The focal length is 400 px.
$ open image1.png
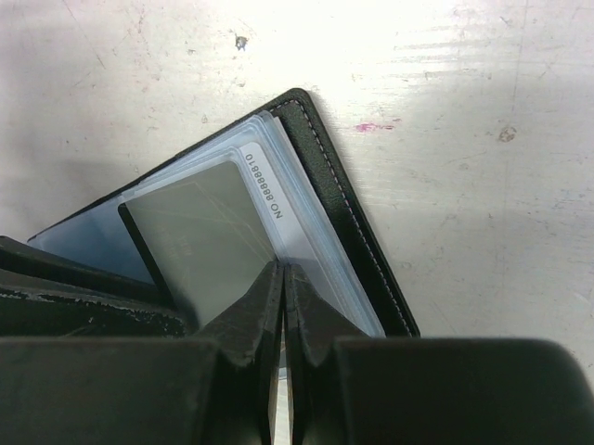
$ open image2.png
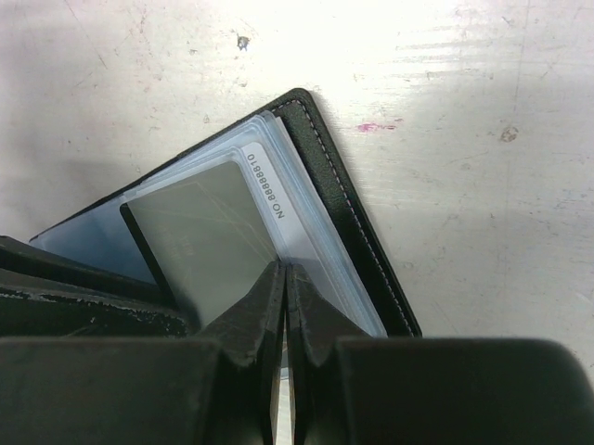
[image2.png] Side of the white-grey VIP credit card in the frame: left.
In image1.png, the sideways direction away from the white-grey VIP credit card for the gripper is right.
